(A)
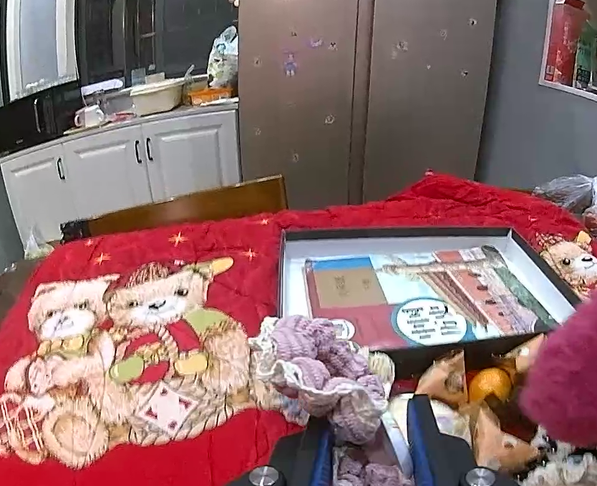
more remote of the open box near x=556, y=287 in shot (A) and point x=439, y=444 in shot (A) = the open box near x=556, y=287 in shot (A)
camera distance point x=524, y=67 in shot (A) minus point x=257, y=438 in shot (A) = 81.2 cm
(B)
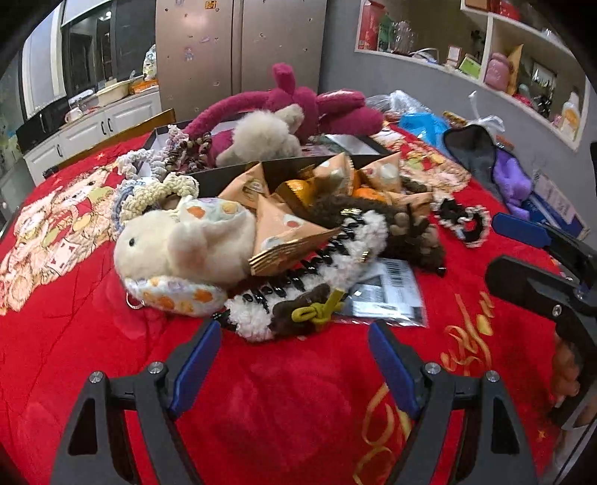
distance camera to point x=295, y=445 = 9.2 cm
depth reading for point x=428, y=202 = 17.7 cm
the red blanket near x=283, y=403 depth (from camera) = 10.8 cm
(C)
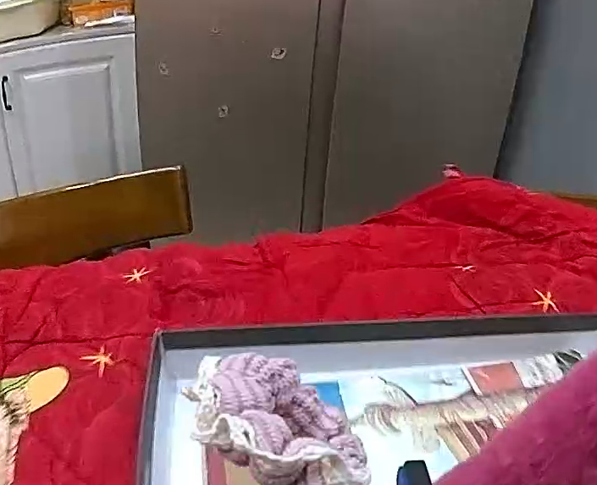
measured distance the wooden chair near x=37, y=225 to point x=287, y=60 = 74.0 cm
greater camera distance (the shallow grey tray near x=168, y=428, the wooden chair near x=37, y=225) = the wooden chair
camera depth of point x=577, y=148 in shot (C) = 106.6 cm
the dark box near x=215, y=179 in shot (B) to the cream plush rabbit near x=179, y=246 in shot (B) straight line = 10.3 cm
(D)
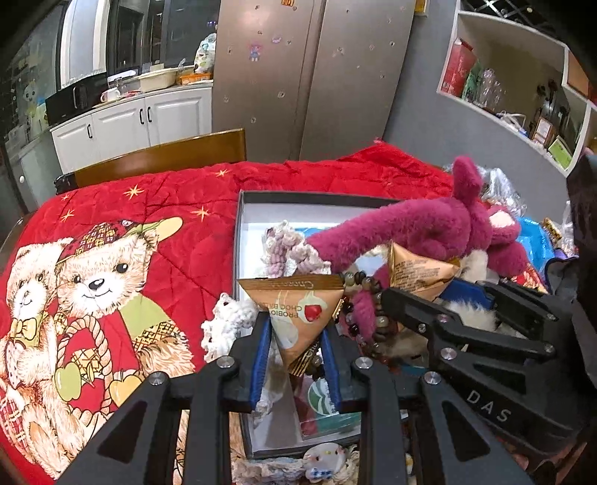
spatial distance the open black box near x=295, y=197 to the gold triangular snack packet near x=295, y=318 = 15.0 cm
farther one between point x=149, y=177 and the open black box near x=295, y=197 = point x=149, y=177
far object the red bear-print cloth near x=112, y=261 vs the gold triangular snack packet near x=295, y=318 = the red bear-print cloth
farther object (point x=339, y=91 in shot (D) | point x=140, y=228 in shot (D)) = point x=339, y=91 in shot (D)
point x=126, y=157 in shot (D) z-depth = 34.8 cm
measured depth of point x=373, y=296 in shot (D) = 14.9 cm
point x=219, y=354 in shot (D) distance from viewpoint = 9.7 cm
